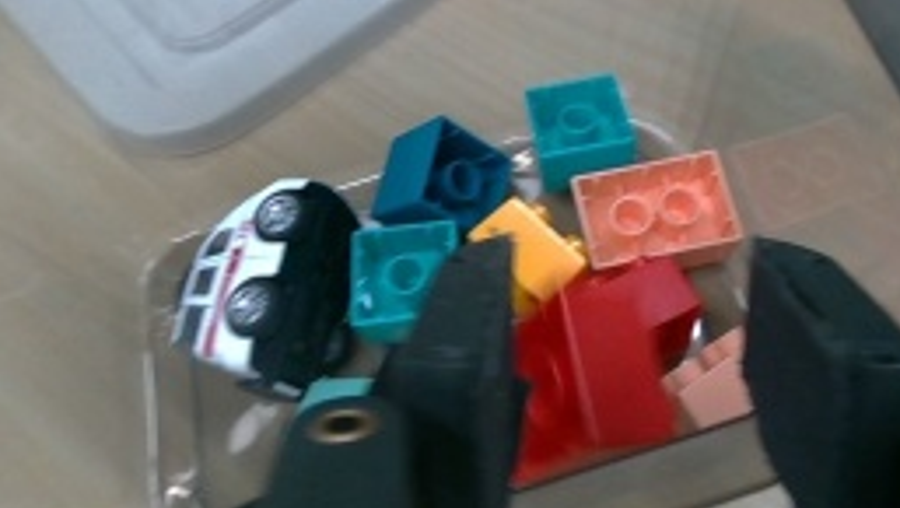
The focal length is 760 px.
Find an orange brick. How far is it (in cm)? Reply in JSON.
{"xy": [660, 208], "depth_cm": 24.2}
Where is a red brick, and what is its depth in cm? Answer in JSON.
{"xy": [614, 355], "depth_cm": 20.7}
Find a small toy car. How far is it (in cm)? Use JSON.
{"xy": [260, 282], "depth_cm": 21.0}
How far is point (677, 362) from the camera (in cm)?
23.1
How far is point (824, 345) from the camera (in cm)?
7.4
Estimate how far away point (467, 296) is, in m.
0.090
